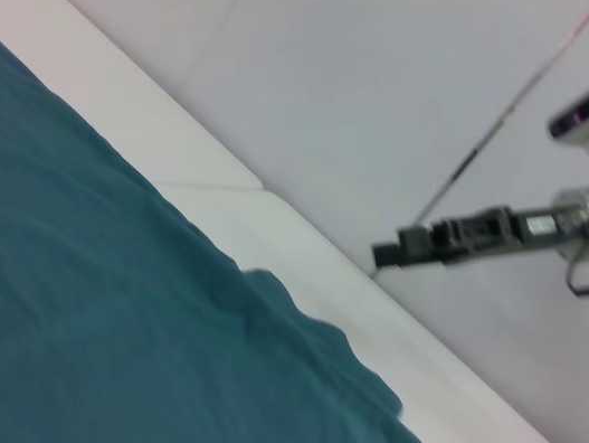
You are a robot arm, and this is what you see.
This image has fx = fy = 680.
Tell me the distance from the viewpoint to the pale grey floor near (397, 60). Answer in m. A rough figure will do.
0.80
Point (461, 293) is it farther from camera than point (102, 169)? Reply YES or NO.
YES.
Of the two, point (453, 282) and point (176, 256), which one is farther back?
point (453, 282)
